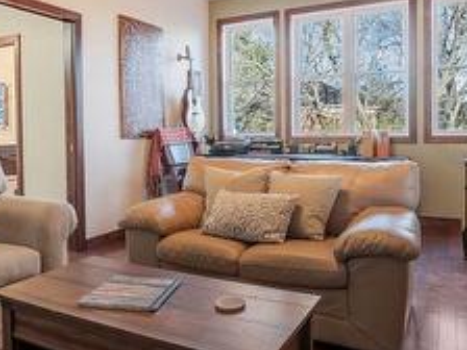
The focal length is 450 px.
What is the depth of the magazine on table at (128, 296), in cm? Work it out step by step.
Endpoints: (77, 303), (180, 281)
True size ≈ 36.7 cm
Apparent size = √((180 - 77)² + (303 - 281)²) = 105 px
Distance = focal length × true size / apparent size = 450 × 36.7 / 105 = 157.3 cm
